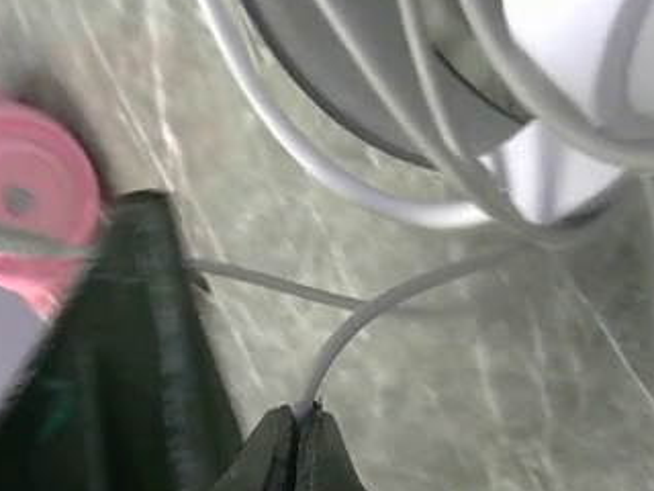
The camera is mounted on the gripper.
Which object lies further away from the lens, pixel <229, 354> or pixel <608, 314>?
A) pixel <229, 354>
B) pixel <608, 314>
A)
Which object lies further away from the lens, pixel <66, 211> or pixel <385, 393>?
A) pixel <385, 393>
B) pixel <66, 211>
B)
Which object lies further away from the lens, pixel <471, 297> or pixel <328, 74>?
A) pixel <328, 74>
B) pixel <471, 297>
B)
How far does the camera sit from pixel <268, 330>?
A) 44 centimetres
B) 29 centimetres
A)
